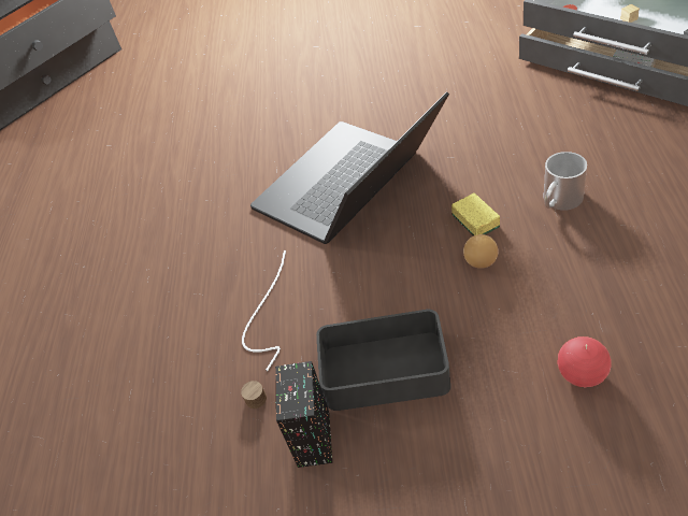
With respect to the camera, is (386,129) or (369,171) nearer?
(369,171)

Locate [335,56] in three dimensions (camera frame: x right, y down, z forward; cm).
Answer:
(-2.3, -56.7, 200.8)

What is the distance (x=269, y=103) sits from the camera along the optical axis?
1909mm

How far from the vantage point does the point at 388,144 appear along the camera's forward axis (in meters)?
1.695

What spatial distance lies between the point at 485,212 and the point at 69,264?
936 millimetres

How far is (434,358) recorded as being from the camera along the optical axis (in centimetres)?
129.0

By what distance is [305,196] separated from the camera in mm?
1620

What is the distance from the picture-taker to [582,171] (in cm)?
146.9

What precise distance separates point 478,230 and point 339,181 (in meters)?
0.358

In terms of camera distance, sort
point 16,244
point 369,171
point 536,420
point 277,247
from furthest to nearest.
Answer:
1. point 16,244
2. point 277,247
3. point 369,171
4. point 536,420

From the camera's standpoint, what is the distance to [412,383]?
120.5cm

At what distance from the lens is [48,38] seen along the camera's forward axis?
6.419 ft

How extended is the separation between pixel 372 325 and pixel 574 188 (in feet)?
1.646

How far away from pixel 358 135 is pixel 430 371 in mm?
688

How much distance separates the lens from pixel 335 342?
4.363ft

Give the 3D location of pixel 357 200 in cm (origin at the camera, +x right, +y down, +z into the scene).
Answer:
(2.7, -11.7, 146.1)

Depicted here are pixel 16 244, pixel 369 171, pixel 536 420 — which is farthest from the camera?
pixel 16 244

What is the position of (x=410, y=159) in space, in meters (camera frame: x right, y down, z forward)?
(0.153, -0.228, 1.665)

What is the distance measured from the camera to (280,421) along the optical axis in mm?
1079

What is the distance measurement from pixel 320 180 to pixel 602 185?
23.90 inches

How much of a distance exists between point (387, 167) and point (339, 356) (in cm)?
41.4

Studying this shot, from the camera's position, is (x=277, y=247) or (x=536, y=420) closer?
(x=536, y=420)

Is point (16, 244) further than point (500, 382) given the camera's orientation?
Yes
